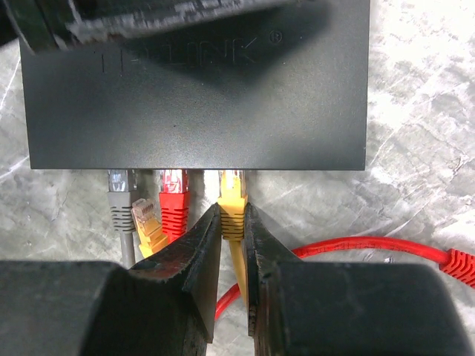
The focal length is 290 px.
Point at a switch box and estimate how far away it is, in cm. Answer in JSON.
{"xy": [197, 104], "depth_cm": 12.3}
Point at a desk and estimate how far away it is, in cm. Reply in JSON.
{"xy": [423, 96], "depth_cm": 13.1}
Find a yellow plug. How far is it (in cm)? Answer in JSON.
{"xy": [232, 208], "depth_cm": 13.8}
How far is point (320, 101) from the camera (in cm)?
11.6
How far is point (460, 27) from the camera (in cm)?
12.6
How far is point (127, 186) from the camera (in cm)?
14.4
